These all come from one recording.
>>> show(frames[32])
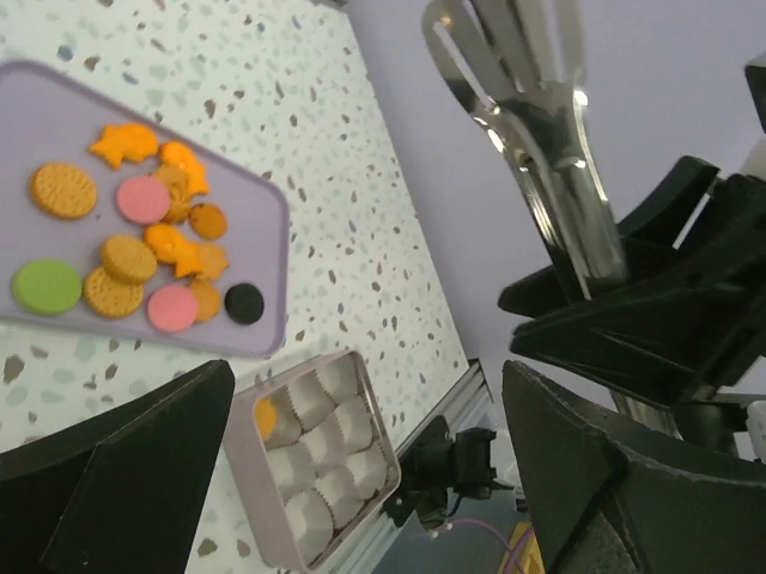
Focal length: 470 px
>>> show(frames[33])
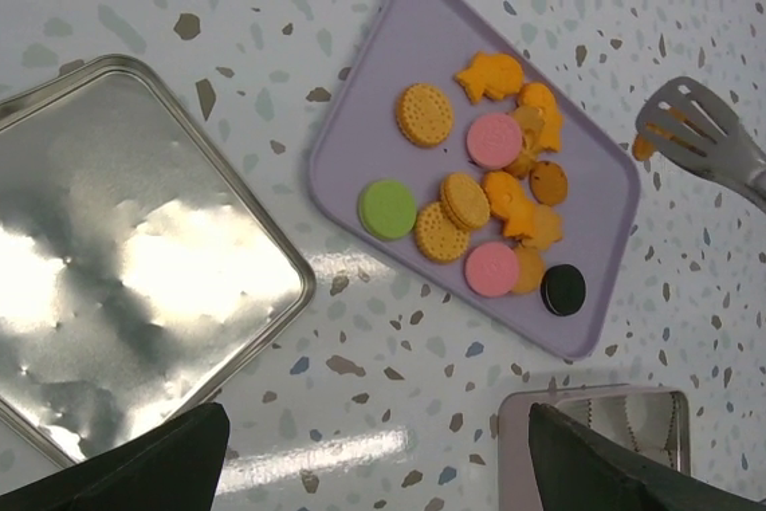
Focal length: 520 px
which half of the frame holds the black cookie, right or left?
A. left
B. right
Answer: B
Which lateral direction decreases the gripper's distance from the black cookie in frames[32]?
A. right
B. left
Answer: B
